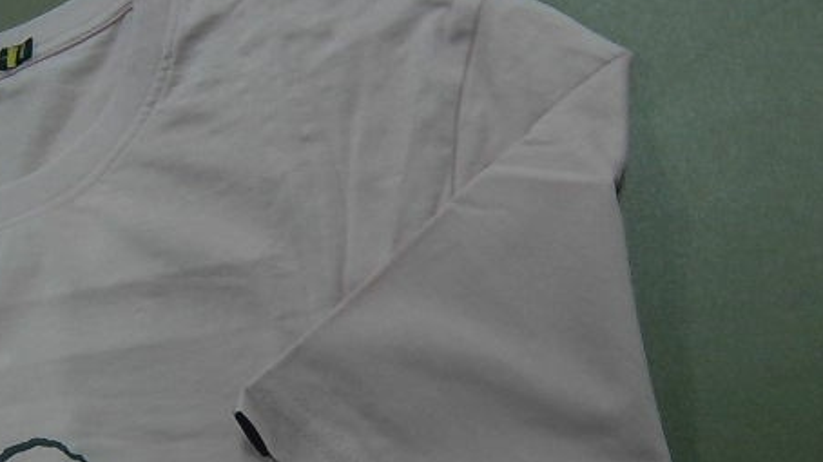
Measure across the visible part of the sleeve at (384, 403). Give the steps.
Physical size ≈ 12.6 cm
Edges: (241, 429), (643, 359)
Size in pixels = sqrt((643 - 241)^2 + (429 - 359)^2) = 408 px
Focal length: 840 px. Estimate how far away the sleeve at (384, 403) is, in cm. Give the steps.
Distance = focal length * physical size / size in pixels = 840 * 12.6 / 408 = 25.9 cm
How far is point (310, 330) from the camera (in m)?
0.281
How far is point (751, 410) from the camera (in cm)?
23.5
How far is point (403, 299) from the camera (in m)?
0.274
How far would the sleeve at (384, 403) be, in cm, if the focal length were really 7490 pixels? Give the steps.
Distance = focal length * physical size / size in pixels = 7490 * 12.6 / 408 = 231.3 cm
